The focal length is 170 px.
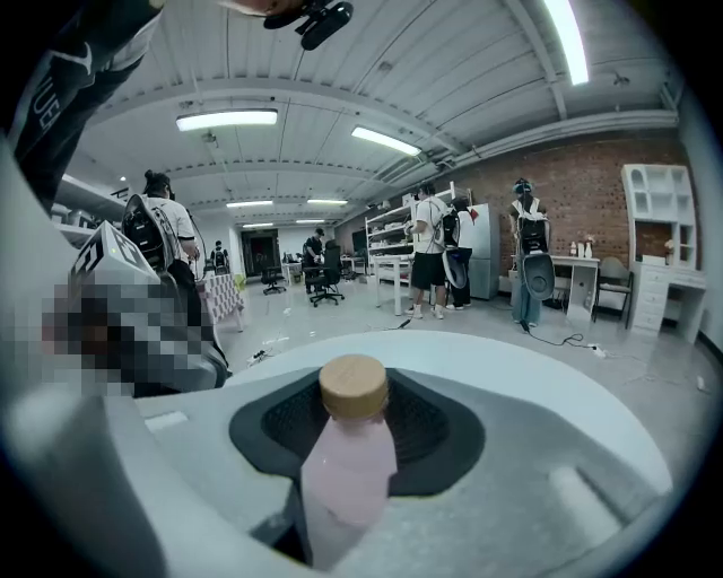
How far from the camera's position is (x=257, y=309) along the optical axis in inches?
114.37

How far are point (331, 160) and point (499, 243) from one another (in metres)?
3.665

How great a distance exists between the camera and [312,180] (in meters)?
3.964

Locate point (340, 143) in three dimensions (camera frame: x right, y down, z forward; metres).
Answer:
(-0.328, -2.586, 2.602)

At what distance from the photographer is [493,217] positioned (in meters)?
2.186

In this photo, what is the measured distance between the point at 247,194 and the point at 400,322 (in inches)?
207.43

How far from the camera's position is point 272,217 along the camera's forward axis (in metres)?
5.233

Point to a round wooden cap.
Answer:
[353, 386]

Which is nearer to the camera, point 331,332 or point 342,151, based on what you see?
point 331,332

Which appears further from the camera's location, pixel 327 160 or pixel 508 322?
pixel 327 160

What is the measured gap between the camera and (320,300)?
3322mm

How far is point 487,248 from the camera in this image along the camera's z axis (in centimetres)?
222.1

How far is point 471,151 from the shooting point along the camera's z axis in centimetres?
217.5

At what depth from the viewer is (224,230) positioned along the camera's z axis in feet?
15.240

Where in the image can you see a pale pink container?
(353, 452)

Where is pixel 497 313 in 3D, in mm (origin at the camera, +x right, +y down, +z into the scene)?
(1825, 370, 1873)

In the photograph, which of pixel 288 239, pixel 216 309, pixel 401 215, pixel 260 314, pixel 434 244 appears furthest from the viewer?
pixel 288 239

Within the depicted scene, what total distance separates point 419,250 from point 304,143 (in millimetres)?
2749

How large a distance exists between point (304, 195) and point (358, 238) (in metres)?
2.227
